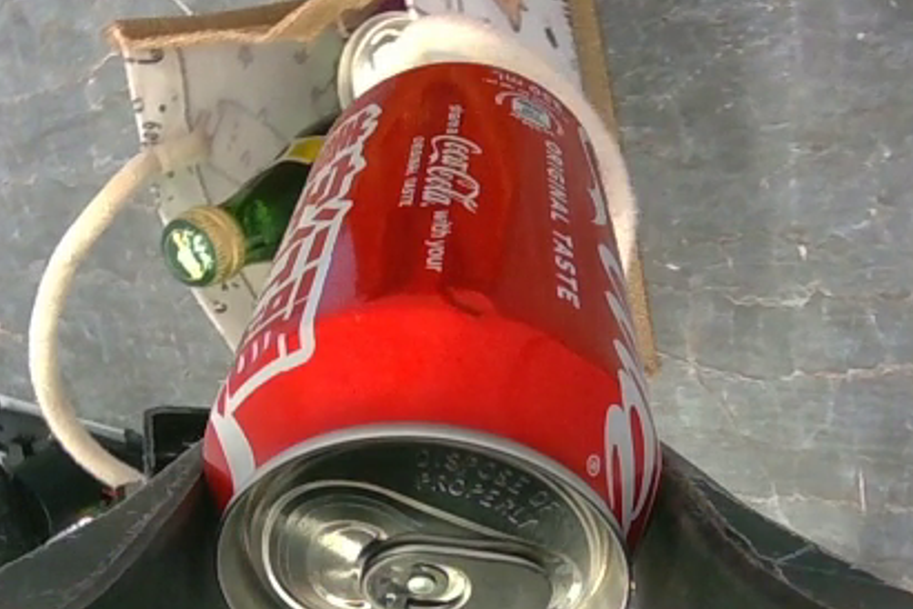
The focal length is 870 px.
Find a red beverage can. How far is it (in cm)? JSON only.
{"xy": [436, 454], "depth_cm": 10.2}
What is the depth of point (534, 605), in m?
0.116
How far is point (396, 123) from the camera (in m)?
0.154
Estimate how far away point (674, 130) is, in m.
0.397
